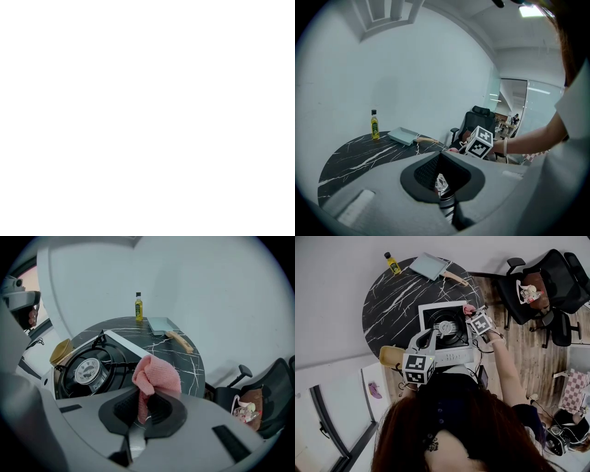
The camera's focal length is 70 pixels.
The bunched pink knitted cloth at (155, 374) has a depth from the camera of 100 mm.
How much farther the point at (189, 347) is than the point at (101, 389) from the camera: 117 mm.
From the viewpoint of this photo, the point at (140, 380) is 97 mm away.
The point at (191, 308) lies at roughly 488 mm from the camera.
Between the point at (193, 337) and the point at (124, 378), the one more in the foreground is the point at (124, 378).
